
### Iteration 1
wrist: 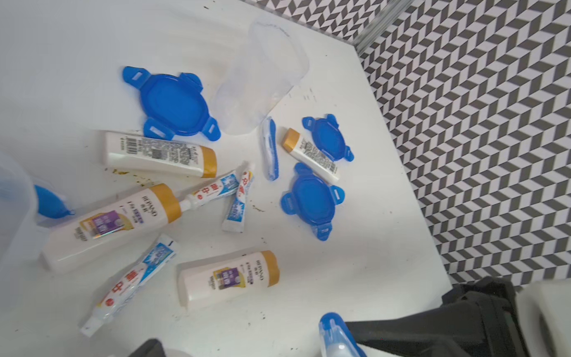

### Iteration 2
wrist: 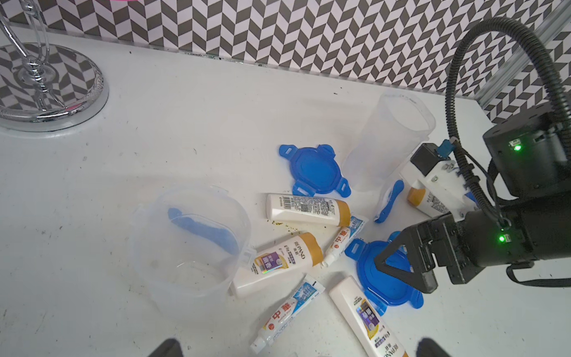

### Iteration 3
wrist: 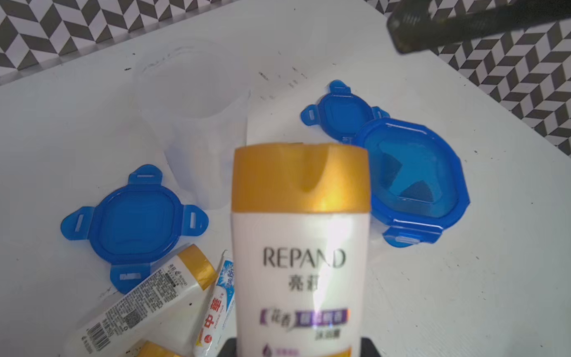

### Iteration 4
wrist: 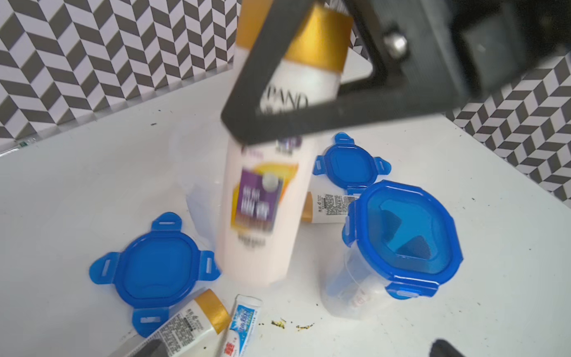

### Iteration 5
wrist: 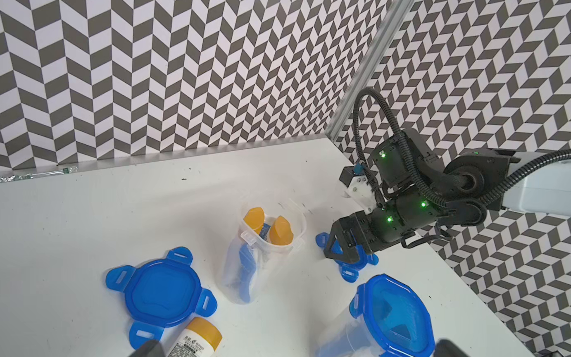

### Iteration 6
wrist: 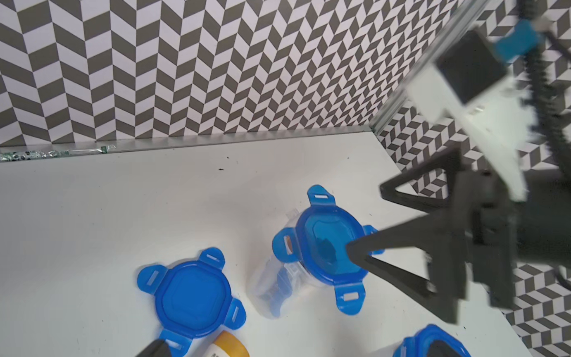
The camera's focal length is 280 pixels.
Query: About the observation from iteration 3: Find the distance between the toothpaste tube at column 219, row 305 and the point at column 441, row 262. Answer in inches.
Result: Taking depth into account, the toothpaste tube at column 219, row 305 and the point at column 441, row 262 are 9.8 inches apart.
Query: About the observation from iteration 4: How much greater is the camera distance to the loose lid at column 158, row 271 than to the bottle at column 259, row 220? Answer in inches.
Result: The additional distance from the camera to the loose lid at column 158, row 271, beyond the bottle at column 259, row 220, is 6.6 inches.
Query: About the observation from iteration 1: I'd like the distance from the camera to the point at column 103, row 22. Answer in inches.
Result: From where the picture was taken, the point at column 103, row 22 is about 14.7 inches away.
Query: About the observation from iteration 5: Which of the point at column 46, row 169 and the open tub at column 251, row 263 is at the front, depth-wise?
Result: Of the two, the point at column 46, row 169 and the open tub at column 251, row 263, the one nearest the camera is the open tub at column 251, row 263.
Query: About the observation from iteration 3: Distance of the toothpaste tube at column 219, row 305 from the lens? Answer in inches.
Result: The distance between the lens and the toothpaste tube at column 219, row 305 is 9.9 inches.
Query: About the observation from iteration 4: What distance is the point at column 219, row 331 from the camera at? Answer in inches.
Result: Along the camera's viewing axis, the point at column 219, row 331 is 10.5 inches out.
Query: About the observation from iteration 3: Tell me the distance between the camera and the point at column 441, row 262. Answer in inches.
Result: The depth of the point at column 441, row 262 is 12.5 inches.
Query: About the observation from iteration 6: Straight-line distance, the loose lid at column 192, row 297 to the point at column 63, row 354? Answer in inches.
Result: As the crow flies, the loose lid at column 192, row 297 to the point at column 63, row 354 is 4.9 inches.
